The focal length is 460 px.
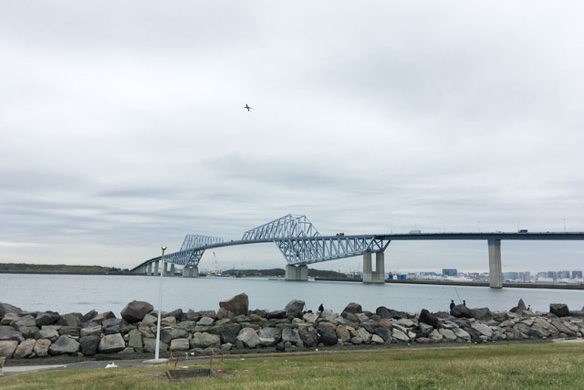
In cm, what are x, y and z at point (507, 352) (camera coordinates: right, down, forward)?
(764, 555, 1630)

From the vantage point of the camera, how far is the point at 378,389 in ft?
29.5

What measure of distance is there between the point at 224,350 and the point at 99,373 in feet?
26.9

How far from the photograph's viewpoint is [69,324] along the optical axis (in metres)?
22.1

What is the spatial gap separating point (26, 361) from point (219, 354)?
289 inches

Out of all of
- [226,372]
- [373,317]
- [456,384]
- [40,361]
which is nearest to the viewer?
[456,384]

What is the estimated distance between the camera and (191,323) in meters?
22.3

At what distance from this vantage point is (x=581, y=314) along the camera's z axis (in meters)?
34.7

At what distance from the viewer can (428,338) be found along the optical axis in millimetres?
23891

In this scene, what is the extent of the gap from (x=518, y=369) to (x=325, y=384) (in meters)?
4.61

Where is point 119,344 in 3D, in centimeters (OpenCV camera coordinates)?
(-731, 636, 1956)

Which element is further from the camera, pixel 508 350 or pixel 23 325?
pixel 23 325

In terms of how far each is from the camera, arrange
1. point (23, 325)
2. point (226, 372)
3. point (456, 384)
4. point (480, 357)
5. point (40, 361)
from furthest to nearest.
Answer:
point (23, 325)
point (40, 361)
point (480, 357)
point (226, 372)
point (456, 384)

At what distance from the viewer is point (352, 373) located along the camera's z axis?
1130cm

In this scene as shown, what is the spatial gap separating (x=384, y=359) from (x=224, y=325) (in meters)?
9.16

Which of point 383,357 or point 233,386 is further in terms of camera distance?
point 383,357

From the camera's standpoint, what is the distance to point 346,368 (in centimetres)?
1220

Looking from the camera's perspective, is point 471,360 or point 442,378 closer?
point 442,378

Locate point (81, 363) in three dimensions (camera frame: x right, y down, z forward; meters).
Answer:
(-7.64, 6.10, 16.73)

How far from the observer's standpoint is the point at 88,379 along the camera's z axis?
11.3 meters

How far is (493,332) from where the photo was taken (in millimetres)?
25625

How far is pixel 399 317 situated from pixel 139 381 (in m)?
20.4

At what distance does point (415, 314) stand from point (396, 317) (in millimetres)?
1844
